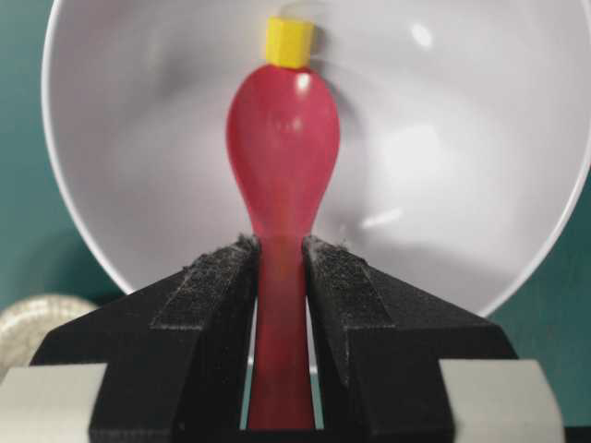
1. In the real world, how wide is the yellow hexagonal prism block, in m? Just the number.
0.015
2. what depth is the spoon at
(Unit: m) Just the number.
0.186
